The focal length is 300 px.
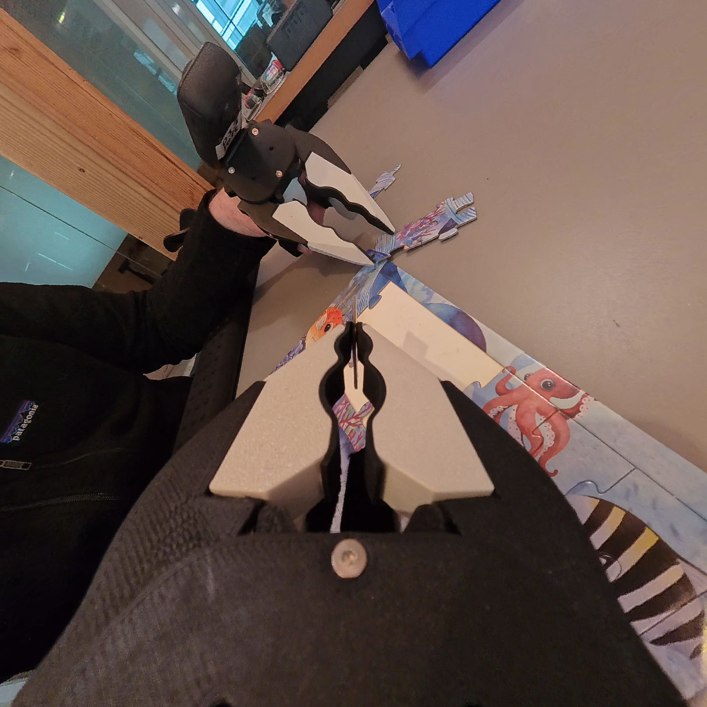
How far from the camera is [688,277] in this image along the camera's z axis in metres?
0.14

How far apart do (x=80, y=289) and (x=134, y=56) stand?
469.0 centimetres

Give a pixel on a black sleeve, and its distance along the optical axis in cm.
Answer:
[172, 306], 43.4 cm

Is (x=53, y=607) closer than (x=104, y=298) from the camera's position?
Yes

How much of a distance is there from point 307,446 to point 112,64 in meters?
4.90

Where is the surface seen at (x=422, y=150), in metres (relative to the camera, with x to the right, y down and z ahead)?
(0.078, -0.226, 0.331)

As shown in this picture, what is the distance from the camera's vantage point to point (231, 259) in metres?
0.41

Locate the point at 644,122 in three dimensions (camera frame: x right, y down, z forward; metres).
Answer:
(0.177, -0.140, 0.180)

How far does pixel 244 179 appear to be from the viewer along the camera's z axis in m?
0.27

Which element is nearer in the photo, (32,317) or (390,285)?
(390,285)

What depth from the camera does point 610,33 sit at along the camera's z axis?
227mm

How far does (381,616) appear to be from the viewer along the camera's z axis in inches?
1.70

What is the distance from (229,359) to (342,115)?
520 mm

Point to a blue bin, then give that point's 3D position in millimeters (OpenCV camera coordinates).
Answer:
[432, 27], at (98, -407, 370)

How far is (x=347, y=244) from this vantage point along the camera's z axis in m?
0.28

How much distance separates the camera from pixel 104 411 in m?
0.34

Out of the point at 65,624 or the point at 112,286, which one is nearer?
the point at 65,624

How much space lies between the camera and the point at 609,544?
0.12m

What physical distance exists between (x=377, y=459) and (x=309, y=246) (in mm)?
245
